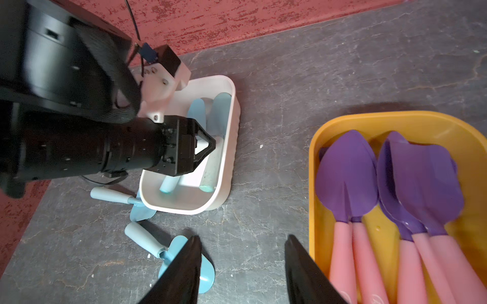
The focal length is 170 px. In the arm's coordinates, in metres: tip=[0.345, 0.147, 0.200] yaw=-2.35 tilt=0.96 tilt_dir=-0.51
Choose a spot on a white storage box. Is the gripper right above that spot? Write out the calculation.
White storage box: at (188, 201)
Spot straight below the gripper: (287, 241)
Error right in the image ≈ -0.180 m
Error up in the image ≈ 0.063 m
Image right, in the arm's axes = (cos(yaw), sin(yaw)) = (cos(-2.35), sin(-2.35)) = (-0.703, -0.711)
Image up, in the arm's axes = (-sin(yaw), cos(yaw)) = (0.711, -0.703)
Move = error right × image right + error up × image up = -0.180 × (-0.703, -0.711) + 0.063 × (0.711, -0.703) = (0.171, 0.084) m
Target = tip + move = (0.345, 0.147) + (0.171, 0.084) = (0.516, 0.231) m
Distance to move = √(0.171² + 0.084²) = 0.191 m
Lined up (within 0.02 m)? 0.191 ≥ 0.02, so no
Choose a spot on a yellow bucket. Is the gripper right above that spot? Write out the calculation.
Yellow bucket: at (425, 127)
Spot straight below the gripper: (287, 241)
Error right in the image ≈ 0.180 m
Error up in the image ≈ 0.114 m
Image right, in the arm's axes = (cos(yaw), sin(yaw)) = (cos(-2.35), sin(-2.35)) = (-0.703, -0.711)
Image up, in the arm's axes = (-sin(yaw), cos(yaw)) = (0.711, -0.703)
Move = error right × image right + error up × image up = 0.180 × (-0.703, -0.711) + 0.114 × (0.711, -0.703) = (-0.045, -0.208) m
Target = tip + move = (0.345, 0.147) + (-0.045, -0.208) = (0.300, -0.061) m
Distance to move = √((-0.045)² + (-0.208)²) = 0.213 m
Lined up (within 0.02 m)? 0.213 ≥ 0.02, so no
